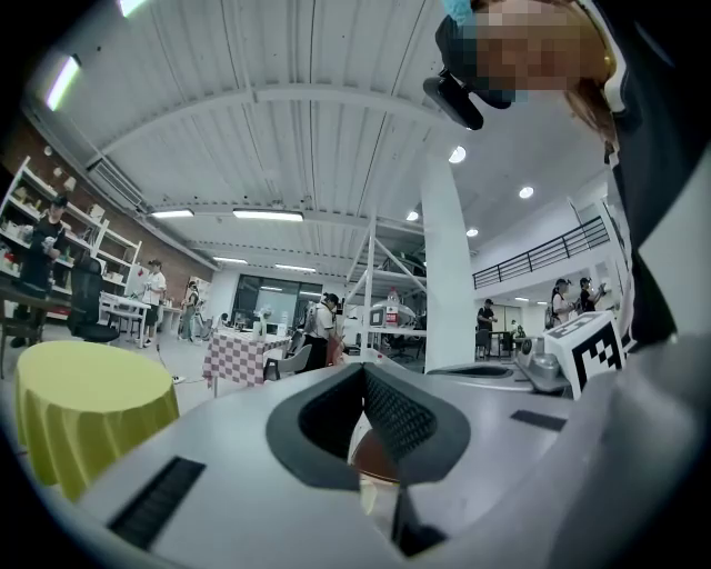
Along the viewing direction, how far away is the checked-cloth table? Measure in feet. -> 4.4 feet.
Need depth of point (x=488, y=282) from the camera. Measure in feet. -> 20.4 feet.
